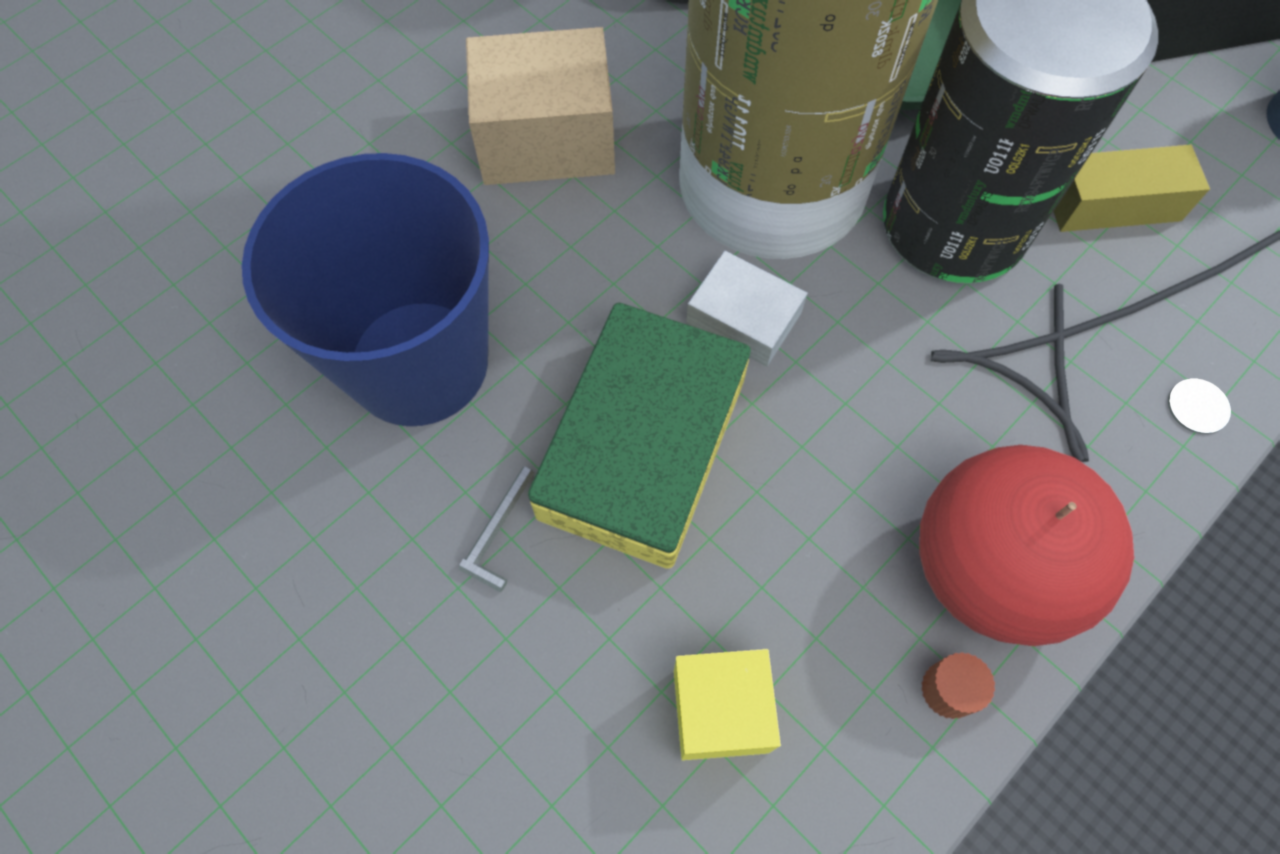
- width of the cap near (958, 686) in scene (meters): 0.025
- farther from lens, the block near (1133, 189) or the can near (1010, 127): block
